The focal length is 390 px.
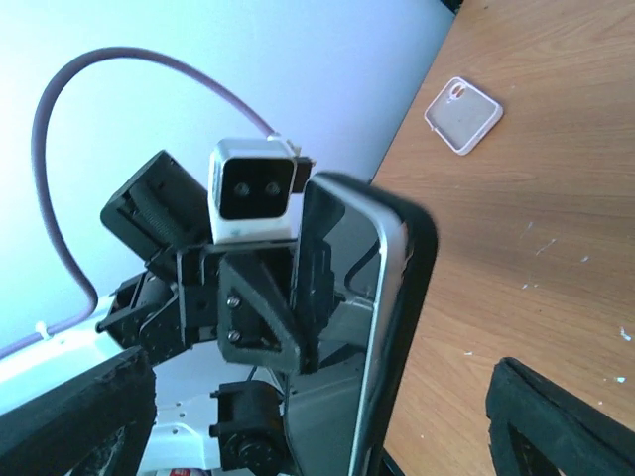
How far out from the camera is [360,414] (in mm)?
134

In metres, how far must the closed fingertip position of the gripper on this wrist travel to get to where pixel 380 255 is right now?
0.037

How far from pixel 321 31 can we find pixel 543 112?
429 mm

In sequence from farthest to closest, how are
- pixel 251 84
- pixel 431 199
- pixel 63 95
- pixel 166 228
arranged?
pixel 251 84
pixel 63 95
pixel 431 199
pixel 166 228

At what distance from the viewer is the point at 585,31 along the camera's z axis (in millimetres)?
424

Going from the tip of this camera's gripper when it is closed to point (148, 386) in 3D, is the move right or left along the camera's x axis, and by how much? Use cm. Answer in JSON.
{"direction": "left", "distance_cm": 4.3}

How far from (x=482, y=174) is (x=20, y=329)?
72.2cm

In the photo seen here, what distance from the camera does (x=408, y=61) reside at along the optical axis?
0.761 meters

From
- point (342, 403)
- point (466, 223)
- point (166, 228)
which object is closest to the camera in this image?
point (342, 403)

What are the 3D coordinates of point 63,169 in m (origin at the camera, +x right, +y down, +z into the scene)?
(-0.389, -0.103, 0.591)

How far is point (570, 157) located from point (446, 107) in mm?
245

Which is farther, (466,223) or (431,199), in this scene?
(431,199)

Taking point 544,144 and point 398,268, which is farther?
point 544,144

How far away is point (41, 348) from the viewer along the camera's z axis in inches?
12.63

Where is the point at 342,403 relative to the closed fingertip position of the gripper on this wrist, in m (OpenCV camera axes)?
(0.009, 0.033, 0.055)

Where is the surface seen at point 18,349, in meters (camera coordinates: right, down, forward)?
(-0.259, 0.098, 0.333)

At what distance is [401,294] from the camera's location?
117mm

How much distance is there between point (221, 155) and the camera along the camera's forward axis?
8.16 inches

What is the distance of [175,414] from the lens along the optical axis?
0.402 metres

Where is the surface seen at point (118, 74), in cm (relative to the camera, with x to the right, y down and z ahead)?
(-30.7, -24.9, 59.4)

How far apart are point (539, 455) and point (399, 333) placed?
49 millimetres

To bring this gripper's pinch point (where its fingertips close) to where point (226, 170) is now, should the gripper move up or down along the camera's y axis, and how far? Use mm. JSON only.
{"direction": "up", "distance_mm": 68}

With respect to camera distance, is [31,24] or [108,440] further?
[31,24]

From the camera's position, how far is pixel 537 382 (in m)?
0.078

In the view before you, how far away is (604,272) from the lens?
303mm

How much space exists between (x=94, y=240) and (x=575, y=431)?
0.693 metres

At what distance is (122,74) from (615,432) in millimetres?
698
